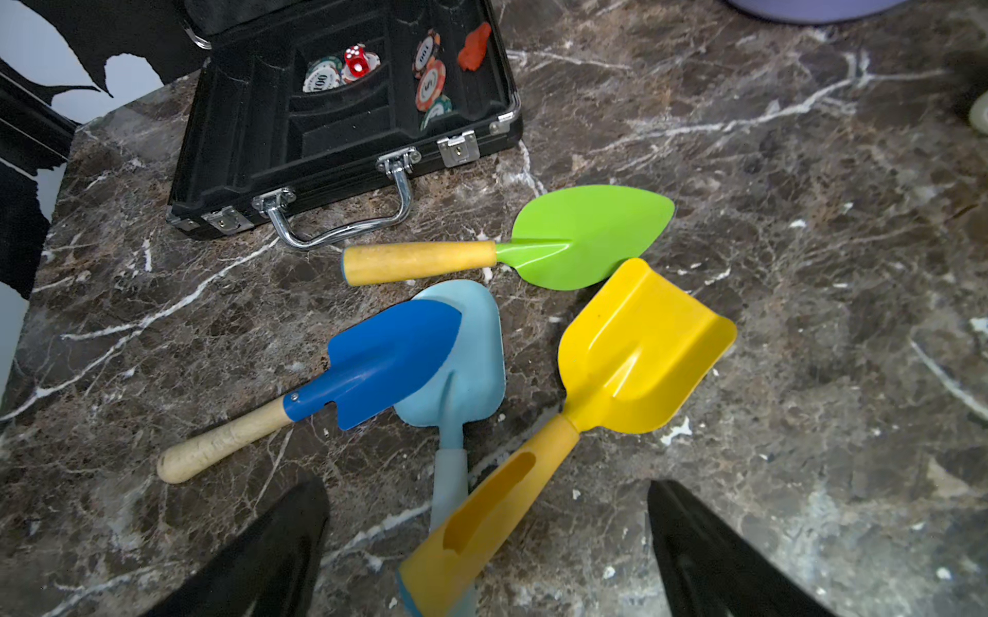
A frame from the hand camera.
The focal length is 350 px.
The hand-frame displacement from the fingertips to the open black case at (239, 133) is 23.1 cm left, 7.1 cm up and 29.4 cm forward.
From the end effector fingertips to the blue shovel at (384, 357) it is 13.8 cm.
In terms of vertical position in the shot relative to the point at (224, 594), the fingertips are further up.
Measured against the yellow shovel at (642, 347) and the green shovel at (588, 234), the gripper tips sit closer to the yellow shovel.
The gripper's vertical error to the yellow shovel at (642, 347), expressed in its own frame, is 2.4 cm down.
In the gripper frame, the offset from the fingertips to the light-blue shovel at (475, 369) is 0.6 cm left, 4.1 cm down and 10.5 cm forward.
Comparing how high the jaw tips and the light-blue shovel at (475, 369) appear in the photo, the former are lower.
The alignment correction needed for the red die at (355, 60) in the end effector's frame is 11.9 cm left and 12.8 cm up.
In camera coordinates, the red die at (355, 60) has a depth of 31.7 cm.
